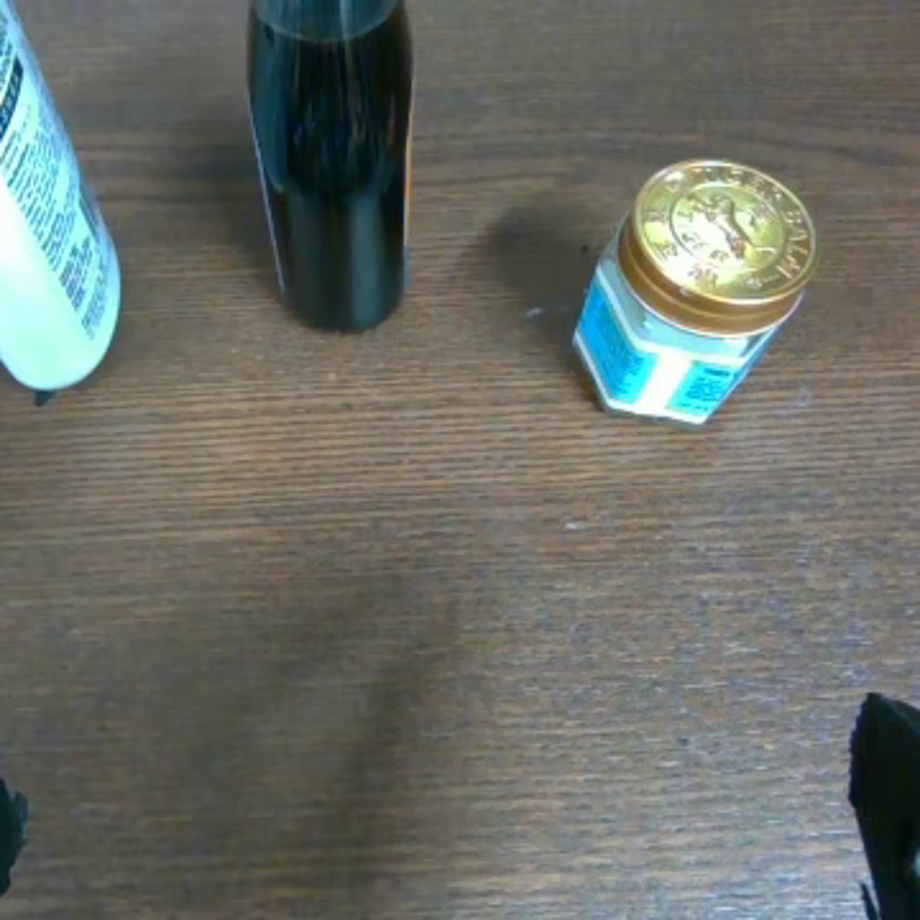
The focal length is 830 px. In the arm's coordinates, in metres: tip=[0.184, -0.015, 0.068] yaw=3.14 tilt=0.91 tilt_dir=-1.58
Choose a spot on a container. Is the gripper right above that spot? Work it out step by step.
Container: at (706, 267)
Where the gripper would land: (386, 816)
Offset right in the picture ≈ 0.062 m
Offset up in the picture ≈ 0.096 m
Picture right, in the arm's axes = (cos(yaw), sin(yaw)) = (cos(3.14), sin(3.14)) = (-1.000, 0.002)
Picture up, in the arm's axes = (-sin(yaw), cos(yaw)) = (-0.002, -1.000)
Move = offset right × picture right + offset up × picture up = 0.062 × (-1.000, 0.002) + 0.096 × (-0.002, -1.000) = (-0.062, -0.096) m
Goal = tip + move = (0.184, -0.015) + (-0.062, -0.096) = (0.122, -0.111) m
Length of the move = √((-0.062)² + (-0.096)²) = 0.114 m
Lined up (within 0.02 m)? 0.114 ≥ 0.02, so no
